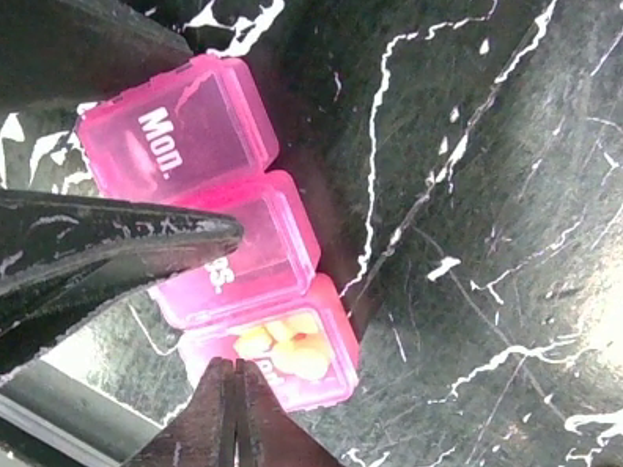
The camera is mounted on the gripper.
Can you tell how far the spot at pixel column 541, row 36 is from the camera?
Approx. 0.14 metres.

please estimate depth for the spot at pixel column 3, row 167
Approx. 0.17 metres.

What distance separates the spot at pixel column 197, row 439 from the camera?
Approx. 0.10 metres.

how far past the spot at pixel column 254, row 376 is the spot at pixel column 82, row 162, depth-wise
Approx. 0.04 metres.

Tell me the distance from the camera to the spot at pixel column 147, row 0.
Approx. 0.15 metres.

